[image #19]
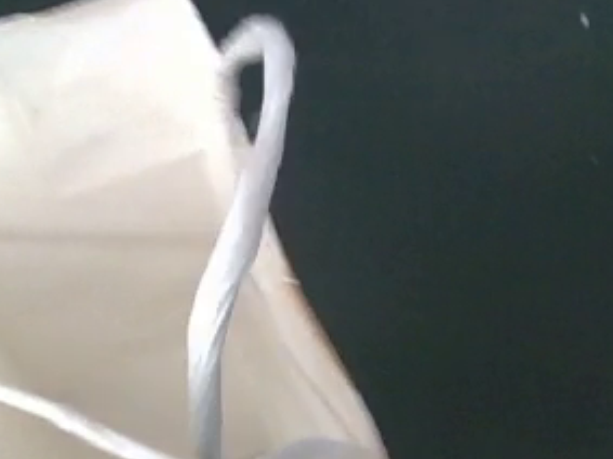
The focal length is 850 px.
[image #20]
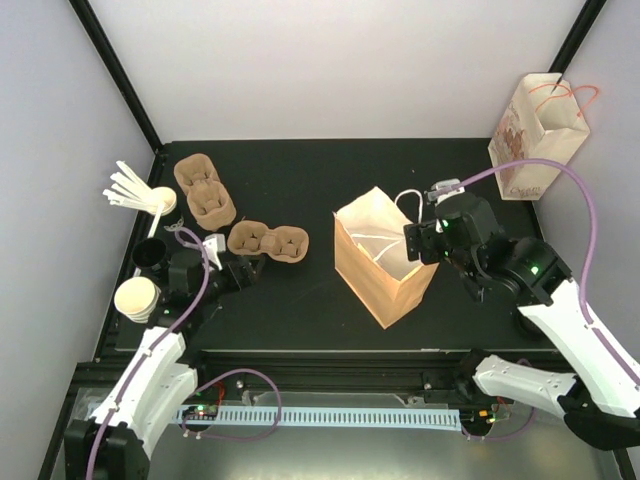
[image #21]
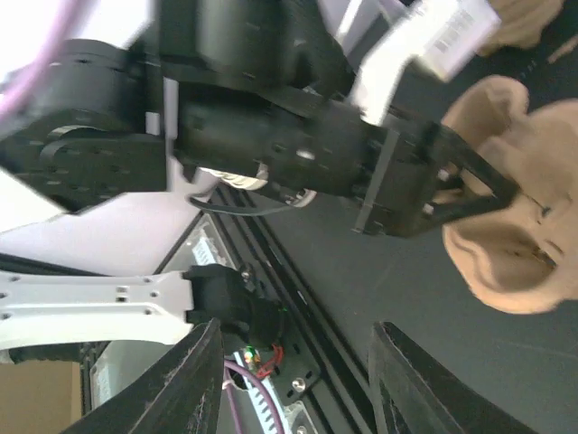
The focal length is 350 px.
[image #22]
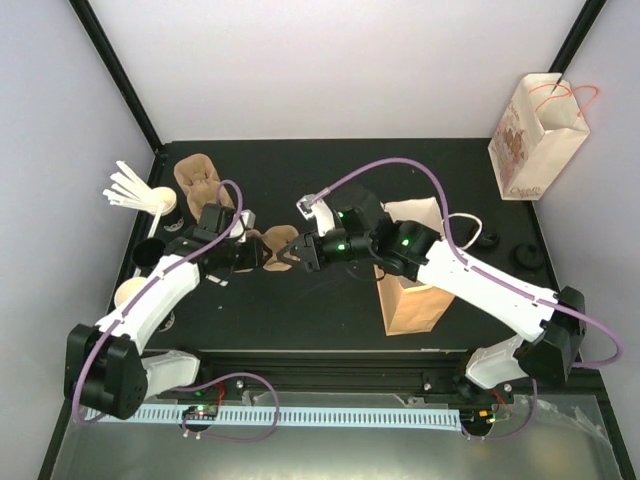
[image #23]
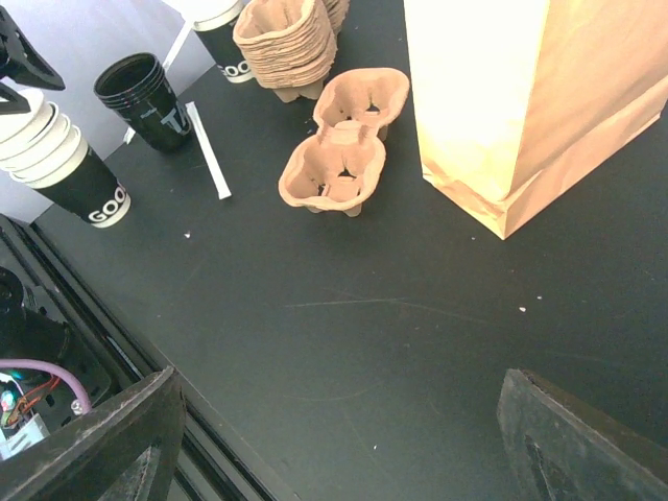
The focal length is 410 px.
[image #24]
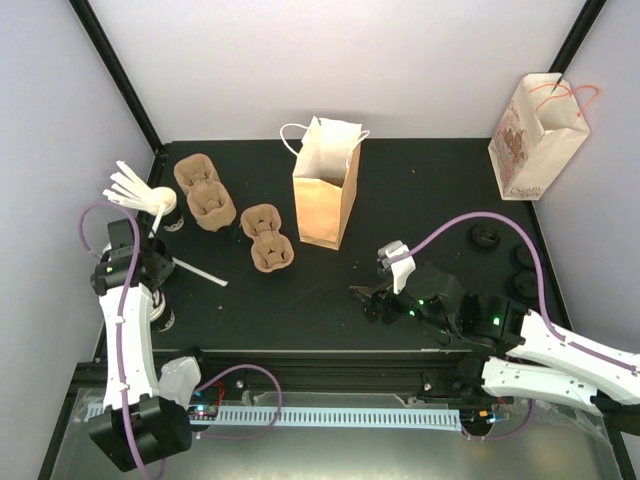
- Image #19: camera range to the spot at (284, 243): 49 cm
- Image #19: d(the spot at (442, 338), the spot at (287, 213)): 12 cm
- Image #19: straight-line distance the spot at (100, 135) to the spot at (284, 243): 23 cm
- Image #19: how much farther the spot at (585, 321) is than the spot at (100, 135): 20 cm
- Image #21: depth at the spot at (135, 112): 18 cm
